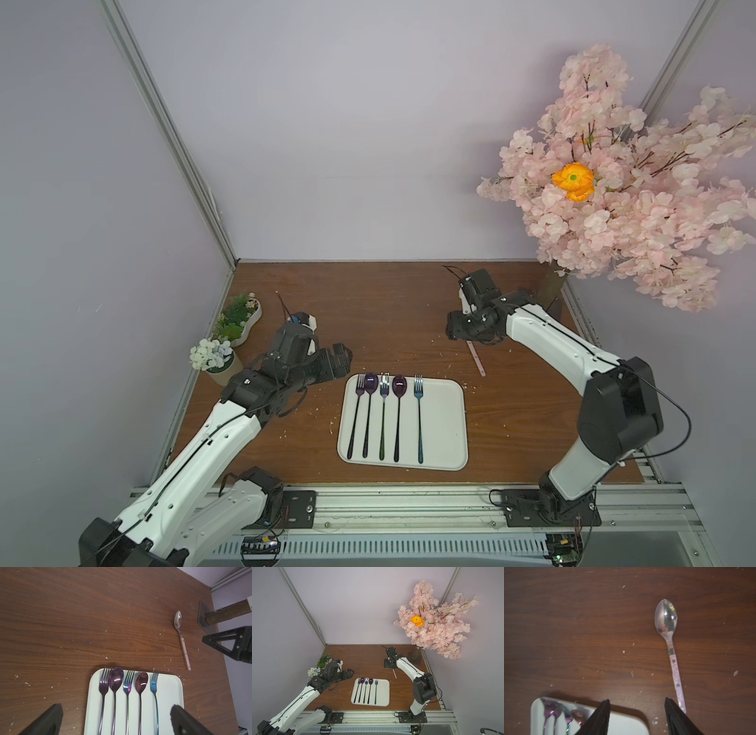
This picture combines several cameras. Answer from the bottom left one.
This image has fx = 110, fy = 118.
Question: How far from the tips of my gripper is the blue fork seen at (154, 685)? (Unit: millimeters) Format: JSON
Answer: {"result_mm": 288}

